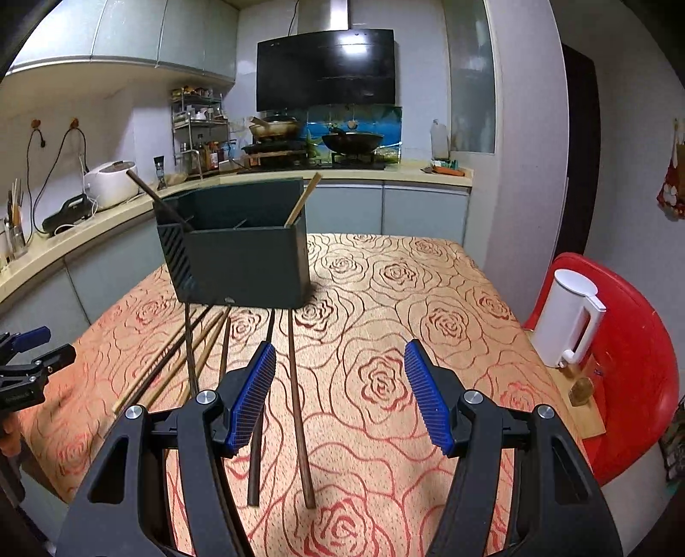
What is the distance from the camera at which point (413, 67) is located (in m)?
1.176

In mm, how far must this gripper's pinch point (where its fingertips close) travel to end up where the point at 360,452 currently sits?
106

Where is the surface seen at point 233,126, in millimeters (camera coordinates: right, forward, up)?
(-747, 1502, 1081)

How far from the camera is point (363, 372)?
25.0cm

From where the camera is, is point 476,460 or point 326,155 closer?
point 476,460

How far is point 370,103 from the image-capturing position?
4.117 feet

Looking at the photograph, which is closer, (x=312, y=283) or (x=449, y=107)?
(x=312, y=283)

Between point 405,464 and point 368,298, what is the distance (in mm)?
239

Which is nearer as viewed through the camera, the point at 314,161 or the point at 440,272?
the point at 440,272

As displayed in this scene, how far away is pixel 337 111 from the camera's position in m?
1.398

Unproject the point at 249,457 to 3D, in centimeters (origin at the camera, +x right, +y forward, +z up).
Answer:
(-7.1, 16.4, -13.8)

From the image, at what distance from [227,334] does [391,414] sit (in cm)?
20.8

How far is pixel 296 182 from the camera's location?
306mm

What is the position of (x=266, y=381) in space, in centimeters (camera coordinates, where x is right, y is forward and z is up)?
(-3.1, 10.3, -4.3)

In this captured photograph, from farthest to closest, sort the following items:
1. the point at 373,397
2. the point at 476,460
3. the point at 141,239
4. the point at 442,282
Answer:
the point at 141,239
the point at 442,282
the point at 373,397
the point at 476,460

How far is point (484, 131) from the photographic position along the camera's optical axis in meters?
0.798

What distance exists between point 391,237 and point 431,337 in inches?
13.13

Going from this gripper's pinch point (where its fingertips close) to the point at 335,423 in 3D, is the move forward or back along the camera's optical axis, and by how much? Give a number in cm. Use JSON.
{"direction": "forward", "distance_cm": 6.9}

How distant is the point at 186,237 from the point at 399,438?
0.336 meters

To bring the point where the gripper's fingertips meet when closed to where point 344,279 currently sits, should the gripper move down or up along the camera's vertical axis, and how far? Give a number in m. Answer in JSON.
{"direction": "up", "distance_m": 0.040}

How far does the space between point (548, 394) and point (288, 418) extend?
262 millimetres

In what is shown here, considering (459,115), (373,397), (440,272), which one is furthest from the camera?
(459,115)

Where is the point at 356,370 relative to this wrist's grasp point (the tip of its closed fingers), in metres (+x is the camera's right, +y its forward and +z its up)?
(0.015, 0.124, -0.052)

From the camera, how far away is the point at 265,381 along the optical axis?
0.102 meters

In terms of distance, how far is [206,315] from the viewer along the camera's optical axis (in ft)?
1.090

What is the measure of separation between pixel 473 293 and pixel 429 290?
7.2cm

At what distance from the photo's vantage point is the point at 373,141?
1.176 meters
